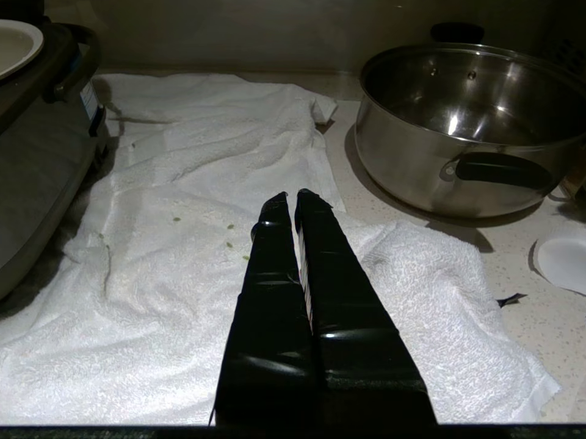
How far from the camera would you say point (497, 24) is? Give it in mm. About 580 mm.
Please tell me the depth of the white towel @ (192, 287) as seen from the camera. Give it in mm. About 355 mm.
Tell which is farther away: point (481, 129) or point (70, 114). Point (481, 129).
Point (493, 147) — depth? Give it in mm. About 360 mm.
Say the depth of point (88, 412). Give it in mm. About 277 mm.
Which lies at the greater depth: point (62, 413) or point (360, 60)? Point (360, 60).
